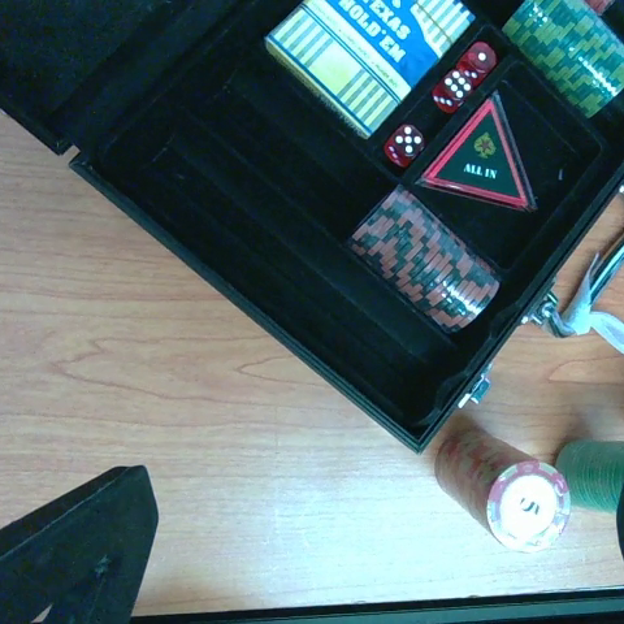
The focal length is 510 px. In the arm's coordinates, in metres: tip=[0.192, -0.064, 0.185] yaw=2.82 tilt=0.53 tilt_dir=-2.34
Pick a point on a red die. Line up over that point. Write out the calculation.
Red die: pixel (406, 143)
Going straight down, the gripper lands at: (305, 392)
Error right in the image: about 0.049 m
Error up in the image: about 0.128 m
Image right, in the arm's axes = (cos(yaw), sin(yaw)) = (cos(2.82), sin(2.82)) = (-0.949, 0.316)
Image up, in the arm's axes = (-sin(yaw), cos(yaw)) = (-0.316, -0.949)
Move = error right * image right + error up * image up = 0.049 * (-0.949, 0.316) + 0.128 * (-0.316, -0.949) = (-0.087, -0.106) m
New position = tip + move = (0.192, -0.064) + (-0.087, -0.106) = (0.105, -0.170) m
Distance to move = sqrt((-0.087)^2 + (-0.106)^2) = 0.137 m
Already lined up (within 0.02 m)? 0.137 >= 0.02, so no
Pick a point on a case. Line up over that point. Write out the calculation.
Case: pixel (200, 137)
Going straight down, the gripper lands at: (305, 392)
Error right in the image: about -0.052 m
Error up in the image: about 0.127 m
Image right, in the arm's axes = (cos(yaw), sin(yaw)) = (cos(2.82), sin(2.82)) = (-0.949, 0.316)
Image up, in the arm's axes = (-sin(yaw), cos(yaw)) = (-0.316, -0.949)
Move = error right * image right + error up * image up = -0.052 * (-0.949, 0.316) + 0.127 * (-0.316, -0.949) = (0.009, -0.137) m
New position = tip + move = (0.192, -0.064) + (0.009, -0.137) = (0.201, -0.201) m
Distance to move = sqrt(0.009^2 + (-0.137)^2) = 0.137 m
Already lined up (within 0.02 m)? 0.137 >= 0.02, so no
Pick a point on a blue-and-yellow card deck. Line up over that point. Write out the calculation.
Blue-and-yellow card deck: pixel (359, 52)
Going straight down, the gripper lands at: (305, 392)
Error right in the image: about 0.023 m
Error up in the image: about 0.168 m
Image right, in the arm's axes = (cos(yaw), sin(yaw)) = (cos(2.82), sin(2.82)) = (-0.949, 0.316)
Image up, in the arm's axes = (-sin(yaw), cos(yaw)) = (-0.316, -0.949)
Move = error right * image right + error up * image up = 0.023 * (-0.949, 0.316) + 0.168 * (-0.316, -0.949) = (-0.075, -0.152) m
New position = tip + move = (0.192, -0.064) + (-0.075, -0.152) = (0.117, -0.216) m
Distance to move = sqrt((-0.075)^2 + (-0.152)^2) = 0.169 m
Already lined up (within 0.02 m)? 0.169 >= 0.02, so no
